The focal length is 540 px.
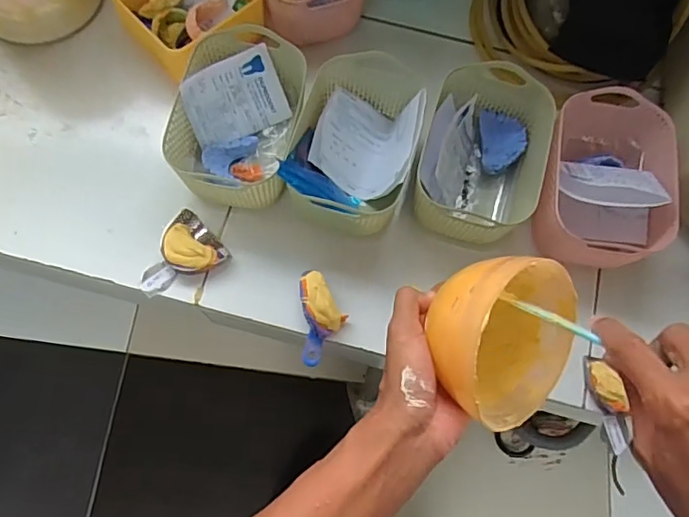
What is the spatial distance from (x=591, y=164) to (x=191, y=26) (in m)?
0.47

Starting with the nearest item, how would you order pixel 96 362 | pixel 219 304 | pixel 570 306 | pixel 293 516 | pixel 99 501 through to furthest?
pixel 293 516 < pixel 570 306 < pixel 219 304 < pixel 99 501 < pixel 96 362

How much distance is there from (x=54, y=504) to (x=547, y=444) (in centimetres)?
123.1

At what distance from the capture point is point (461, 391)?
35.6 cm

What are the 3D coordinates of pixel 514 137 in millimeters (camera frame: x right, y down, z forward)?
(185, -132, 591)

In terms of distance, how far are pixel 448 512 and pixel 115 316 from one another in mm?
935

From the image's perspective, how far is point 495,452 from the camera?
1.30 metres

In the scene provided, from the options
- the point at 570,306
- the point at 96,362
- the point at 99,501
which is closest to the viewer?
the point at 570,306

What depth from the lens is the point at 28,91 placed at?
615 mm

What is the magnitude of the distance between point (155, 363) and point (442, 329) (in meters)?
1.17

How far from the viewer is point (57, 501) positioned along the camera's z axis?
137.4 centimetres

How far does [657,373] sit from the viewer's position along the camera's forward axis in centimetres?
29.2

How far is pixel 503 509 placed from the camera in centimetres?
127.4

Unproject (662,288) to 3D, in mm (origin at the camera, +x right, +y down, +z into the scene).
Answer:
(342, 32, 582)

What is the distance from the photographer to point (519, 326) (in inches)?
17.16

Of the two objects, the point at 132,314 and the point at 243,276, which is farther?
the point at 132,314

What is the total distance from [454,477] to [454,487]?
0.02 meters

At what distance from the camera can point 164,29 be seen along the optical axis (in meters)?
0.61

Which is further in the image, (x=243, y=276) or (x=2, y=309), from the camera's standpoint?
(x=2, y=309)

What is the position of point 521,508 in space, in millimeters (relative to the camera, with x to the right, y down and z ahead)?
(412, 585, 1267)

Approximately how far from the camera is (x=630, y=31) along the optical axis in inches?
22.25

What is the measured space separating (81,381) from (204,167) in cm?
105.8

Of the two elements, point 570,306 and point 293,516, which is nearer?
point 293,516
